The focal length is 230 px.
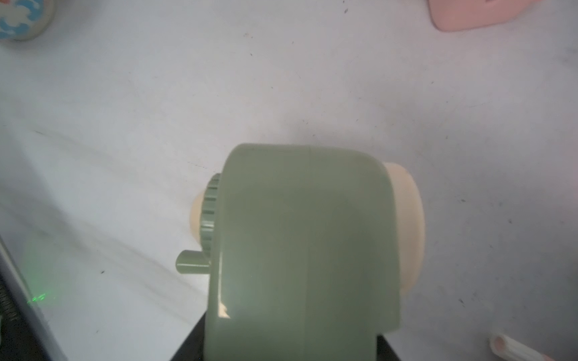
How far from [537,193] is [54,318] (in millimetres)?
311

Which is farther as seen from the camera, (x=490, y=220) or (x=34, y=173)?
(x=34, y=173)

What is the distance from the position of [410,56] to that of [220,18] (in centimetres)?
13.5

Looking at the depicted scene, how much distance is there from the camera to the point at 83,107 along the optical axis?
0.537 ft

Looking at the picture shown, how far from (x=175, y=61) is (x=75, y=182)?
4.22 inches

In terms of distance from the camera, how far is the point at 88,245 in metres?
0.148

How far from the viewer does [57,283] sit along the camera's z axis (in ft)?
0.480

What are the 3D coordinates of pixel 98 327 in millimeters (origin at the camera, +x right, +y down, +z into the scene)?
(-123, 88, 140)

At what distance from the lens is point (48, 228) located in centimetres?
15.2

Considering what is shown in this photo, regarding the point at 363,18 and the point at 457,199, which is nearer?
the point at 457,199

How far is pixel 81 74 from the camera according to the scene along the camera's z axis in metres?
0.168

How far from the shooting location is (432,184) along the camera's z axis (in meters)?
0.139

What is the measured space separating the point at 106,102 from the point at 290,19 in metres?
0.145

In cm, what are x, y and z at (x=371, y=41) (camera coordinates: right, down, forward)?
(5.6, -8.7, 15.5)

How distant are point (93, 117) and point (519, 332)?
299 mm

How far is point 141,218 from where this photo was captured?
14.8 cm

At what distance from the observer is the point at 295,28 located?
16.0 cm

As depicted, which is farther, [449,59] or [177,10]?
[177,10]

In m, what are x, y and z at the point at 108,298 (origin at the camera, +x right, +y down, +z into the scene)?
(-0.117, 0.072, 0.142)

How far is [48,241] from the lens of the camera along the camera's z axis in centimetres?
15.1

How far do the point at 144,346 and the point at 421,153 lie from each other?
8.14 inches
